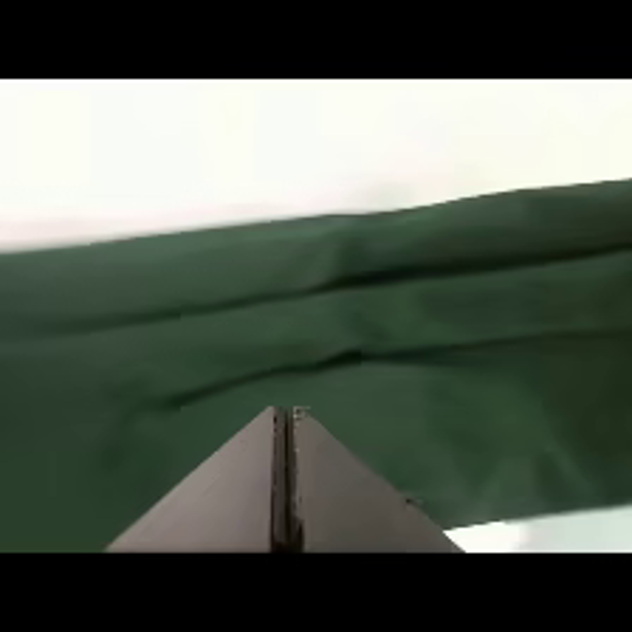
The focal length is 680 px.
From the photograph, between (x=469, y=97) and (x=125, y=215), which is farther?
(x=469, y=97)

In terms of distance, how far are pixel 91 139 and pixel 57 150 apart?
1.5 centimetres

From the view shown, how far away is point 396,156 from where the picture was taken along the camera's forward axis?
365mm

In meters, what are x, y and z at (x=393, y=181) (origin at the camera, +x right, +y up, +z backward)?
(0.053, 0.078, -0.362)

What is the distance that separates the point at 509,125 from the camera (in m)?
0.395

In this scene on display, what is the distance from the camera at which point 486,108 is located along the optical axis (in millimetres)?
391

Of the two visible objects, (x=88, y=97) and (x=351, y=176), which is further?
(x=351, y=176)

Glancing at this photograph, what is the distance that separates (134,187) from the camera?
0.283 m

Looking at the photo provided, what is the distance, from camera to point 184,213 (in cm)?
29.5

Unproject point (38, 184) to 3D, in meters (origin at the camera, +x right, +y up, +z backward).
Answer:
(-0.100, 0.056, -0.265)

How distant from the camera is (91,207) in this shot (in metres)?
0.275

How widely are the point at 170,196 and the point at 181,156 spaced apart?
0.74 inches

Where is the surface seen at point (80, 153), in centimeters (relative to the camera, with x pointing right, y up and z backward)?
(-8.6, 7.0, -27.2)

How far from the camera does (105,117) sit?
0.278 m

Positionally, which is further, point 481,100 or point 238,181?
point 481,100

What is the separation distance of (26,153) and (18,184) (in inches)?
0.49

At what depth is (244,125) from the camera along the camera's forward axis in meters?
0.314

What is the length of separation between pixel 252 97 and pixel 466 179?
140mm

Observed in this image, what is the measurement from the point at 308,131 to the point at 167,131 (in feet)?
0.248

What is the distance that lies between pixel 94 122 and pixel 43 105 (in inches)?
0.79

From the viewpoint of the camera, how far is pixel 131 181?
283 millimetres
